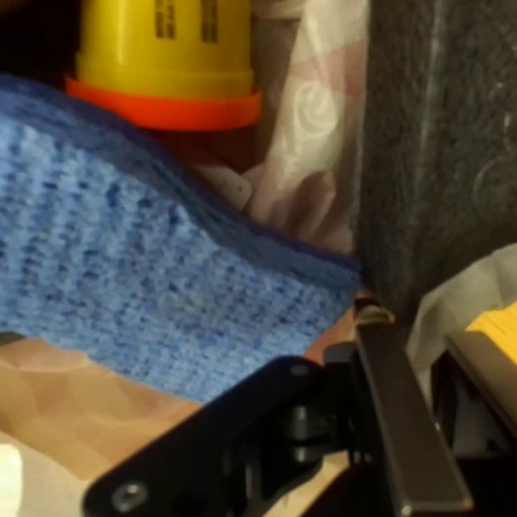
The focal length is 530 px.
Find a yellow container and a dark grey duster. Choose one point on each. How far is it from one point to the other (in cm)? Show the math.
Yellow container: pixel (166, 49), depth ~ 12.0 cm
Dark grey duster: pixel (474, 137), depth ~ 12.2 cm
Difference across the image ~ 7.3 cm
Depth difference = 12.2 - 12.0 = 0.2 cm
Straight-line distance = sqrt(difference across the image**2 + depth difference**2) = sqrt(7.3**2 + 0.2**2) = 7.3 cm
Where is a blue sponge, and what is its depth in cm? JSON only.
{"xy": [109, 237], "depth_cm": 12.0}
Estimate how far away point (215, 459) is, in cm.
8.7
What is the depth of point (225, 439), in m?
0.092
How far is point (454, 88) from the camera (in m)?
0.116
